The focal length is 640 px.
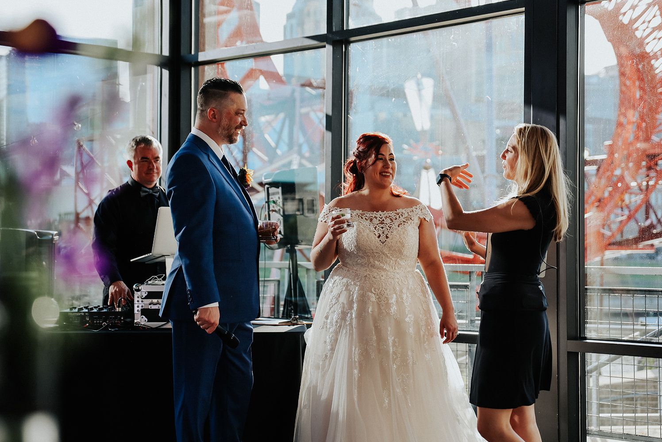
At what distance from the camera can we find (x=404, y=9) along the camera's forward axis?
13.0ft

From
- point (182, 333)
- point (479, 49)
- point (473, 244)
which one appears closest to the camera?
point (182, 333)

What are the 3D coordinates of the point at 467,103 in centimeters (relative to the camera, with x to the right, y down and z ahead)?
(81, -69, 377)

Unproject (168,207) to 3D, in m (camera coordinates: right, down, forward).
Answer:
(-0.85, -0.07, 3.36)

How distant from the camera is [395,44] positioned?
4019mm

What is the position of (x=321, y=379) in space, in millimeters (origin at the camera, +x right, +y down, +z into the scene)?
(-42, 696, 2821)

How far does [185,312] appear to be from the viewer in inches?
93.5

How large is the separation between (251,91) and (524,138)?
2409 millimetres

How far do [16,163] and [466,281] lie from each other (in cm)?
300

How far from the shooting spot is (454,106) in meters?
3.82

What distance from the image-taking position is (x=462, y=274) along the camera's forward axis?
12.5 feet

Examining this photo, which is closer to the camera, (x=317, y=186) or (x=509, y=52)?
(x=509, y=52)

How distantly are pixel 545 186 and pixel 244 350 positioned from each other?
141cm

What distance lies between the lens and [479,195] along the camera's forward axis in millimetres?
3696

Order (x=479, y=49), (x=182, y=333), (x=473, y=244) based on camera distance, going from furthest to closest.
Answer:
(x=479, y=49), (x=473, y=244), (x=182, y=333)

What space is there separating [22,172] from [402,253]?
2.86 metres

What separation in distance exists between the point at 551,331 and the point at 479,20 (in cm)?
180

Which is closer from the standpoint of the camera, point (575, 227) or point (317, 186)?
point (575, 227)

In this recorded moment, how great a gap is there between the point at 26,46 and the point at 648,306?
409 centimetres

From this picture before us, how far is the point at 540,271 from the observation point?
2.99m

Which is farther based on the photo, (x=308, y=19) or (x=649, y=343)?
(x=308, y=19)

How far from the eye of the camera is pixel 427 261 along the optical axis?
2992 millimetres

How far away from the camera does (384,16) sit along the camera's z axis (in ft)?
13.2
